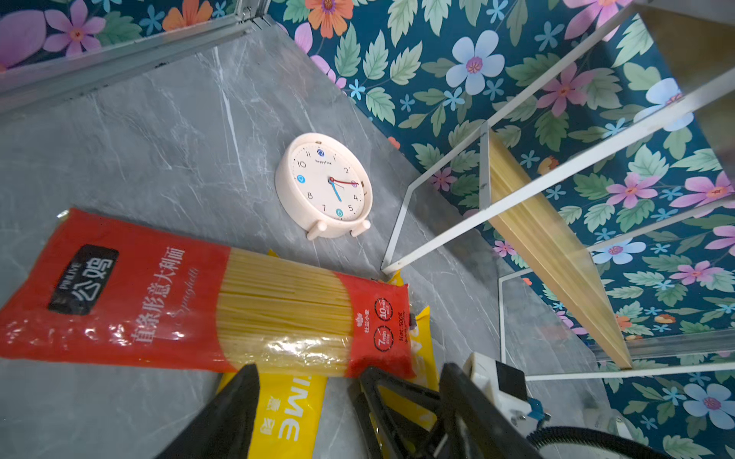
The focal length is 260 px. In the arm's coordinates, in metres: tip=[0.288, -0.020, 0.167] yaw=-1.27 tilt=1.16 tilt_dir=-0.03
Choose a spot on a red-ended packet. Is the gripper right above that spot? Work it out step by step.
Red-ended packet: pixel (123, 289)
Where the gripper would land: (228, 400)
Offset right in the image ≈ -0.086 m
Offset up in the image ≈ 0.054 m
Image right, in the arm's axes = (cos(yaw), sin(yaw)) = (cos(-1.27), sin(-1.27)) = (0.296, -0.955)
Image up, in the arm's axes = (-sin(yaw), cos(yaw)) = (0.955, 0.296)
Move = offset right × image right + offset up × image up = -0.086 × (0.296, -0.955) + 0.054 × (0.955, 0.296) = (0.026, 0.098) m
Goal = tip + move = (0.288, -0.020) + (0.026, 0.098) = (0.314, 0.078) m
Length of the move = √(0.026² + 0.098²) = 0.101 m
Lined up (within 0.02 m)? 0.101 ≥ 0.02, so no
